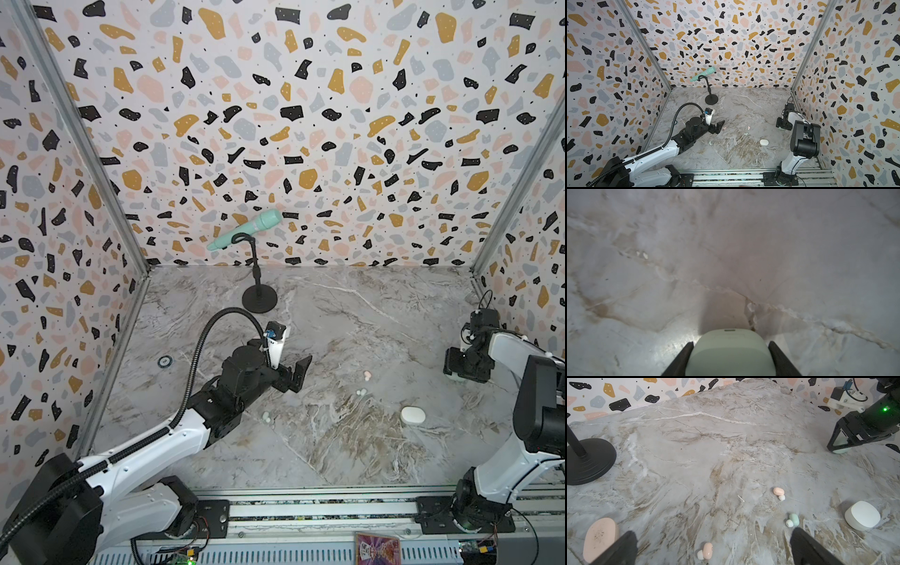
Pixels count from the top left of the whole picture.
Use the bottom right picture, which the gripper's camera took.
Q1. Which direction and how far sideways to align the fingertips with the shut pink charging case located at (600, 539)? Reply in plain English.
A1. 0.164 m to the left.

Q2. Describe the move, relative to the hand, that would put the fingertips at the pink earbud located at (706, 550). Reply in plain English.
A2. Should be 0.007 m to the left, 0.153 m down and 0.093 m forward.

Q3. Should the jaws be shifted right to match up with the mint earbud located at (792, 519)? Answer yes or no.
A3. Yes.

Q4. What forward advance puts the fingertips level with the mint earbud located at (792, 519)? Reply in plain English.
A4. Around 0.141 m forward.

Q5. Estimate how much forward motion is left before the fingertips draw even with the shut pink charging case located at (600, 539). Reply in plain English.
A5. 0.091 m.

